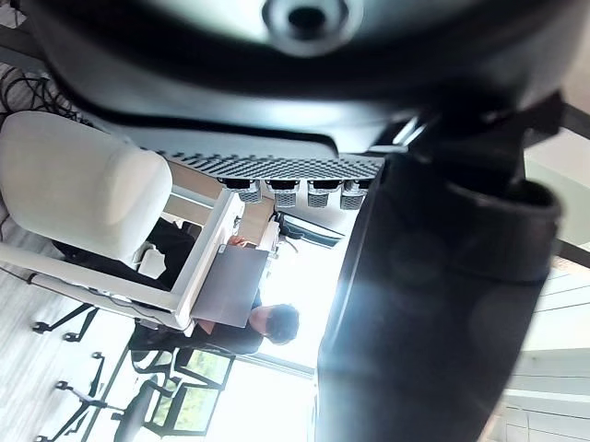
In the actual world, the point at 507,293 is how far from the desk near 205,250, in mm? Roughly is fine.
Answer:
840 millimetres or so.
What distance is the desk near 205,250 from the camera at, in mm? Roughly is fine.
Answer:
It's roughly 816 millimetres from the lens.
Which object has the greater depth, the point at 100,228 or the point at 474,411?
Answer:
The point at 100,228 is more distant.
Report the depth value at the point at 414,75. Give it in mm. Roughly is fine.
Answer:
40 millimetres or so.
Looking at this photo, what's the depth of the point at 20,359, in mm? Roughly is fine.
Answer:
I'd say 1198 millimetres.
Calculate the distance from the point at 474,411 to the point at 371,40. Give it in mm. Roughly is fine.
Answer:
It's about 61 millimetres.
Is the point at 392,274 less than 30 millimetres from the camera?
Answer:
no
